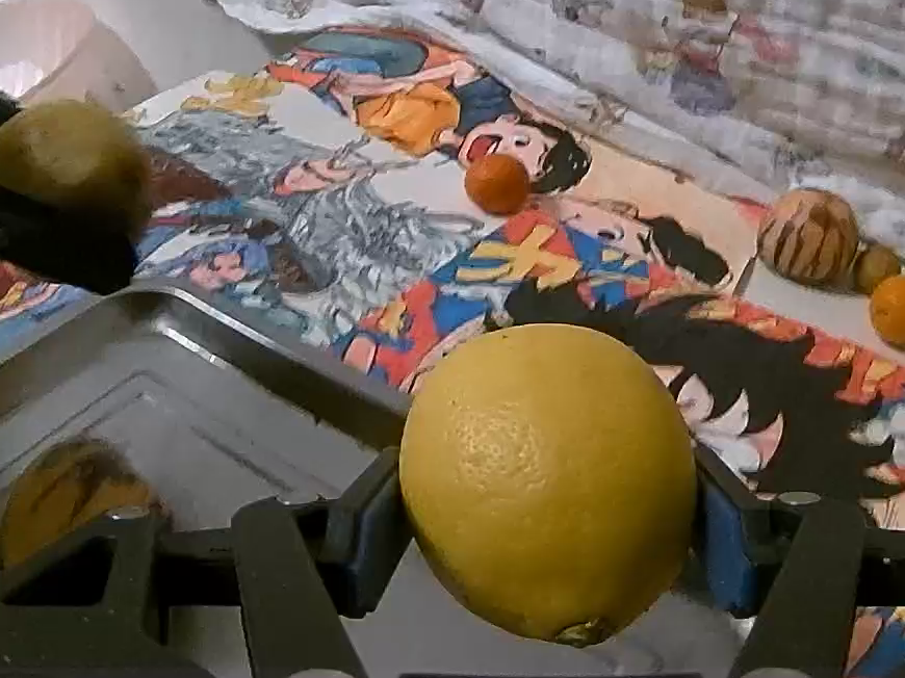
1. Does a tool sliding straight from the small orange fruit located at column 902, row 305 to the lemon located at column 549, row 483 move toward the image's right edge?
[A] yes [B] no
[B]
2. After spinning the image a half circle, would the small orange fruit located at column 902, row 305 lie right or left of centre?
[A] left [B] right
[A]
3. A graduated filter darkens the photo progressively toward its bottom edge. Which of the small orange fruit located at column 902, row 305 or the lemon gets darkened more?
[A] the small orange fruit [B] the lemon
[B]
